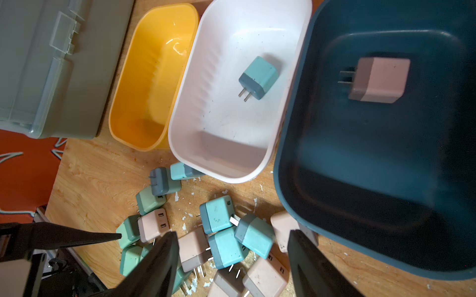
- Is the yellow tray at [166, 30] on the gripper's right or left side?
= left
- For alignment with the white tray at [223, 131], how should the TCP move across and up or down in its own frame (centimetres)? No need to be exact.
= left 2 / down 2
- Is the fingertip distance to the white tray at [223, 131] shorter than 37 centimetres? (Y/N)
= Y
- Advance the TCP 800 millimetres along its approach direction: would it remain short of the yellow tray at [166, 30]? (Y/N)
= N
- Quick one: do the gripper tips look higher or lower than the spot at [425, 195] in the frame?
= lower
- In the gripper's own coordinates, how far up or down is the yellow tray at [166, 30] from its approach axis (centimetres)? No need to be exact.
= up 13
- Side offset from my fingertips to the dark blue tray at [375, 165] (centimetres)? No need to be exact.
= right 17
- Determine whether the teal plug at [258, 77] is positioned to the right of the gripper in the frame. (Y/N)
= Y
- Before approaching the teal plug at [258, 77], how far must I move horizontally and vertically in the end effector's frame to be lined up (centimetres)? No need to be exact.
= right 4 / up 6
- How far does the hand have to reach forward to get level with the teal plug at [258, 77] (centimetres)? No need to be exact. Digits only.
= 20
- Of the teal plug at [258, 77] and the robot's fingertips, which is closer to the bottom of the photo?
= the robot's fingertips
